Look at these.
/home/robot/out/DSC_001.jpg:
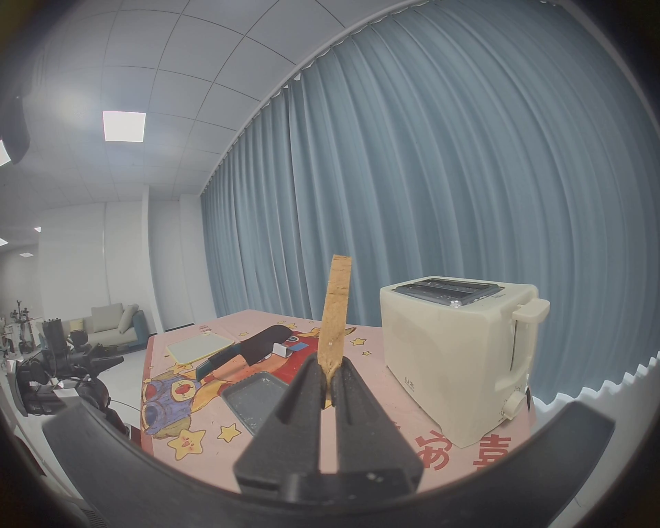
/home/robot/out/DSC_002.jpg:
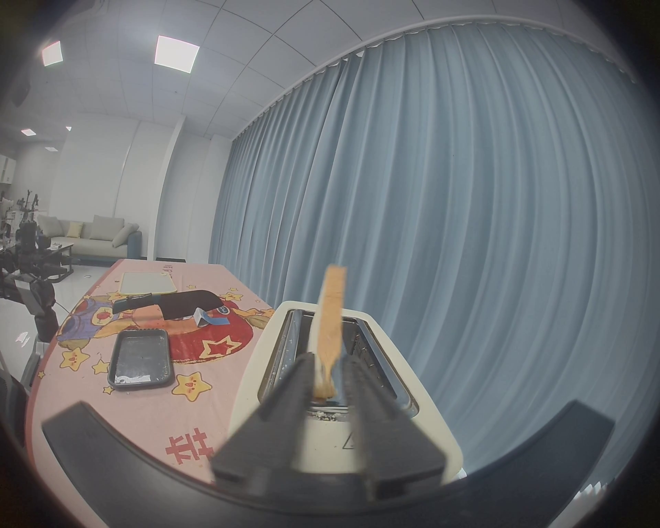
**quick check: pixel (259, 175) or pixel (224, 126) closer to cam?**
pixel (259, 175)

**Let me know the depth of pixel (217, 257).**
115.1 inches

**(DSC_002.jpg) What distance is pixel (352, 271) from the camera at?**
37.9 inches

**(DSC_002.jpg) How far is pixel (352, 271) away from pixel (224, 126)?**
151.6 inches

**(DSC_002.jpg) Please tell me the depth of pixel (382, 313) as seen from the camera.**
33.0 inches

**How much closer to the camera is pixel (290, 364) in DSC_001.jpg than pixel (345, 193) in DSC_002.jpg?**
27.3 inches

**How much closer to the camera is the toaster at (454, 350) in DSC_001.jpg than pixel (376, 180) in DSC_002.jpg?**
29.4 inches

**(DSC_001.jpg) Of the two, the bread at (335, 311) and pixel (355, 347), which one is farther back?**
pixel (355, 347)

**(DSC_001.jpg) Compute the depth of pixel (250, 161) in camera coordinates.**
71.1 inches

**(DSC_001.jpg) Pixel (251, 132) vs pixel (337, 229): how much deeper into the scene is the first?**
23.1 inches

